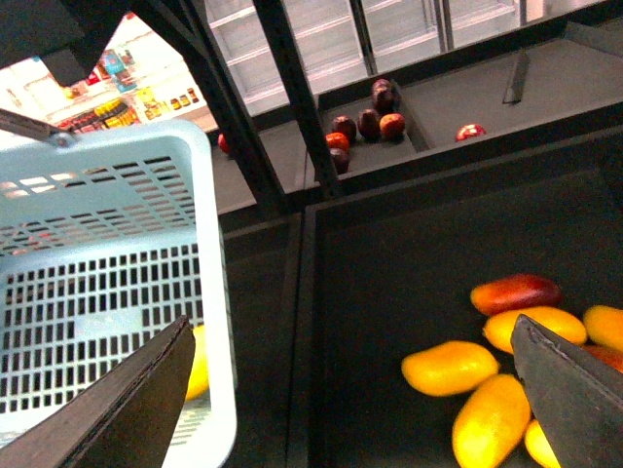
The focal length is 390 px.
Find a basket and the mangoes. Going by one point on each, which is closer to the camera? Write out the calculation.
Basket: pixel (209, 293), depth ≈ 30.7 cm
Mangoes: pixel (453, 367), depth ≈ 49.3 cm
Compare the depths: 30.7 < 49.3
Answer: basket
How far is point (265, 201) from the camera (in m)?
0.864
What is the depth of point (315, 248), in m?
0.760
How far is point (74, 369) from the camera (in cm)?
48.1
